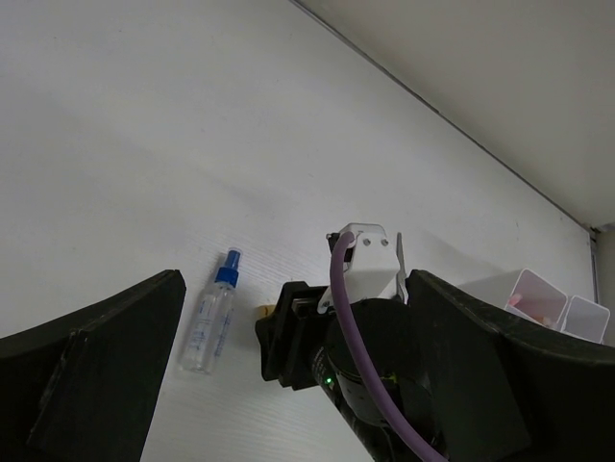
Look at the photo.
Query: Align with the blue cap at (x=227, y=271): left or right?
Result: Left
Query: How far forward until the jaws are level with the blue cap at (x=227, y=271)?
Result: 14.3 cm
